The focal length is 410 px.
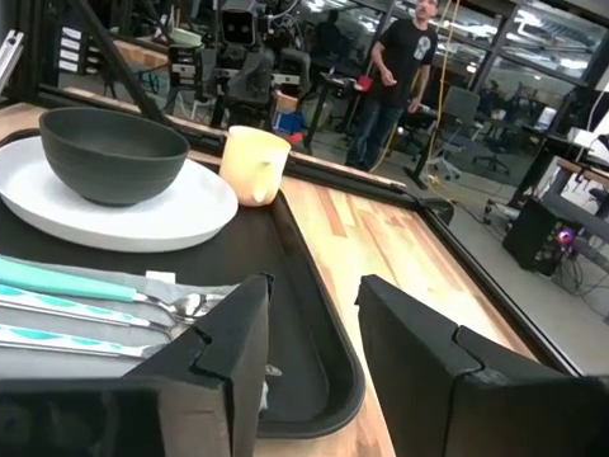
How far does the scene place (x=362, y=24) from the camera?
13.387ft

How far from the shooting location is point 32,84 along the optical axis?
0.645m

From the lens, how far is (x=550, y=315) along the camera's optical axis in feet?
8.679

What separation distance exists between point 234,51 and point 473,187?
4.598 metres

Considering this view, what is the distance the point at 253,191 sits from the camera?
539mm

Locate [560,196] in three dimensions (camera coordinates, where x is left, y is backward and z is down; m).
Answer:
(-2.053, -3.434, -0.260)

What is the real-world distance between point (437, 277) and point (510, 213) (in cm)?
385.8

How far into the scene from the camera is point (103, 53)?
0.645 meters

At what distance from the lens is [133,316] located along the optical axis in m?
0.296

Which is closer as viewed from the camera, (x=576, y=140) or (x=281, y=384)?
(x=281, y=384)

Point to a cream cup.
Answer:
(254,161)

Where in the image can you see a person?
(402, 64)

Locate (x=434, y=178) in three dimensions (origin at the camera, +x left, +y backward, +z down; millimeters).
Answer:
(-1417, -4629, -550)

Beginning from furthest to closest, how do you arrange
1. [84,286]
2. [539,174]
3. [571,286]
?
[539,174], [571,286], [84,286]

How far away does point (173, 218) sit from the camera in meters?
0.456

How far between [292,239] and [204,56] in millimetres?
262

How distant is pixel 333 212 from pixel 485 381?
609 mm

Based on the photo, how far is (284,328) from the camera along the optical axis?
0.365 metres

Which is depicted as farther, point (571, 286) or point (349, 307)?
point (571, 286)
